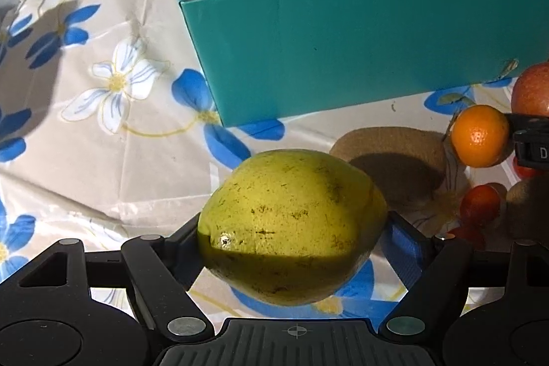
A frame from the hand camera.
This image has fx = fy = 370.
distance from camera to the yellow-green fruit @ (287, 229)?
The camera is 10.8 centimetres from the yellow-green fruit @ (287, 229).

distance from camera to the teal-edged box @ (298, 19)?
The camera is 19.7 centimetres from the teal-edged box @ (298, 19).

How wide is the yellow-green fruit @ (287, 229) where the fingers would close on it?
Probably around 5.2 centimetres.

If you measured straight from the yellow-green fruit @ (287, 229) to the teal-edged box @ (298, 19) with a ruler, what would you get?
Approximately 12.6 centimetres.

